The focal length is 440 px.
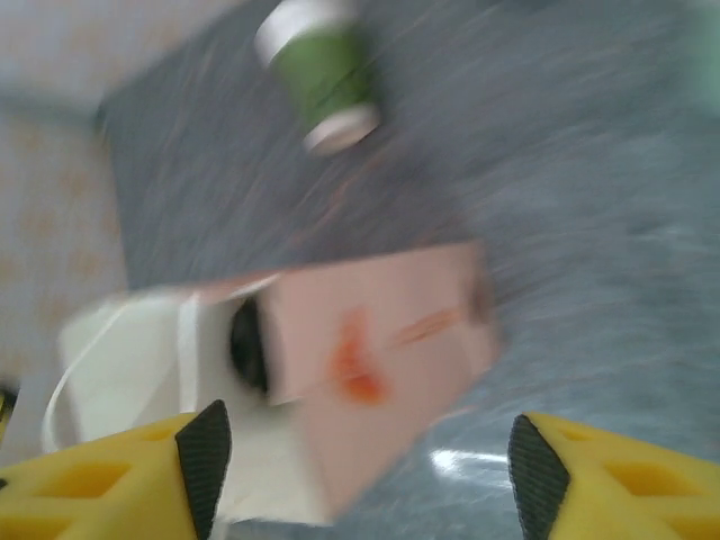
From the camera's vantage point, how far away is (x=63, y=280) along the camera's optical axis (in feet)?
2.360

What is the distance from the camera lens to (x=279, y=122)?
530 mm

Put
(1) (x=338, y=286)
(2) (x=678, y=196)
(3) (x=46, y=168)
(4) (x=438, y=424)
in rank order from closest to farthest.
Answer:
(1) (x=338, y=286), (2) (x=678, y=196), (4) (x=438, y=424), (3) (x=46, y=168)

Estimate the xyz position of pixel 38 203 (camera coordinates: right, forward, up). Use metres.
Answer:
(-0.528, 0.705, 0.103)

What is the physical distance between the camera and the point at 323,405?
204 millimetres

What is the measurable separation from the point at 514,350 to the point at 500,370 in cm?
2.5

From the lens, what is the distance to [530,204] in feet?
1.262

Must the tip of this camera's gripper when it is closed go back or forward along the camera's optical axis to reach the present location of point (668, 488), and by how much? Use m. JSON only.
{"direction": "back", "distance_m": 0.026}

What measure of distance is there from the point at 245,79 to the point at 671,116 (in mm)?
461

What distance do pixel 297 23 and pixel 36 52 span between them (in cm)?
44.3

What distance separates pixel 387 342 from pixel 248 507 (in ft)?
0.368

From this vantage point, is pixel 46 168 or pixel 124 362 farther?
pixel 46 168

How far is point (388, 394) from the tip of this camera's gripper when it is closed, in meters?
0.157

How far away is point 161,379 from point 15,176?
0.574 m

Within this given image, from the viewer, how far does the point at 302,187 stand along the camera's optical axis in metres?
0.519

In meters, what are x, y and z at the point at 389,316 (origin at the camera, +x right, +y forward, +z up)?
(0.015, 0.260, -0.030)

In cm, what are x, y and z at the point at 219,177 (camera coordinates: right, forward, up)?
(-19.6, 59.3, 12.0)

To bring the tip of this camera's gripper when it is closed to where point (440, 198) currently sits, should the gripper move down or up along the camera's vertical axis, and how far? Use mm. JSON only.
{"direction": "up", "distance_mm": 101}

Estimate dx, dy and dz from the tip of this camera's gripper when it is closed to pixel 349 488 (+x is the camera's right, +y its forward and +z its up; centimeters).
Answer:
(-0.7, 11.0, -6.8)

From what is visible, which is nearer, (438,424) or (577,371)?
(577,371)

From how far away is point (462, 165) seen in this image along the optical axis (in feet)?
1.361

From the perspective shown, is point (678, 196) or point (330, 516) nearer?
point (330, 516)

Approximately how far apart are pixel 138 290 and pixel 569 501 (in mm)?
760

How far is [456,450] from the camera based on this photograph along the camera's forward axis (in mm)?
437

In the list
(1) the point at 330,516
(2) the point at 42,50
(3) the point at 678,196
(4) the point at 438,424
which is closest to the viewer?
(1) the point at 330,516

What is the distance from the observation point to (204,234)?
24.35 inches

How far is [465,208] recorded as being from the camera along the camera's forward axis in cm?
41.6
